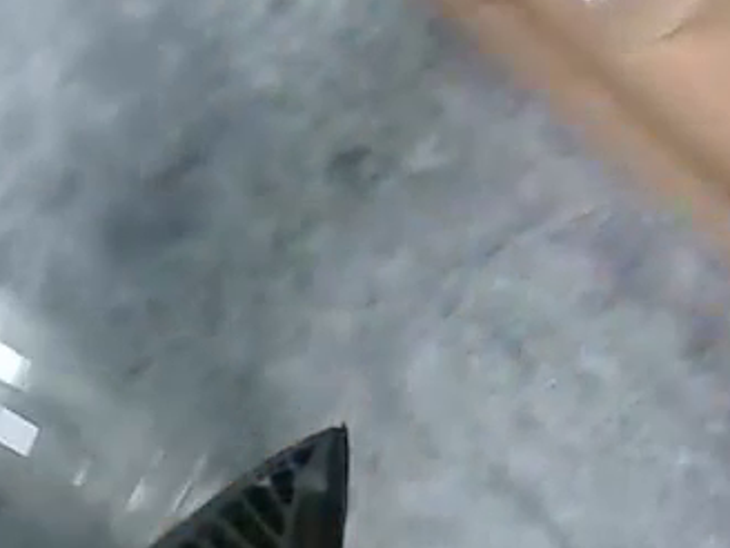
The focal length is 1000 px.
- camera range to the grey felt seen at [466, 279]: 11 inches
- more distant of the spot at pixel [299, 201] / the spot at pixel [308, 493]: the spot at pixel [299, 201]
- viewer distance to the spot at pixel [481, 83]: 11 inches
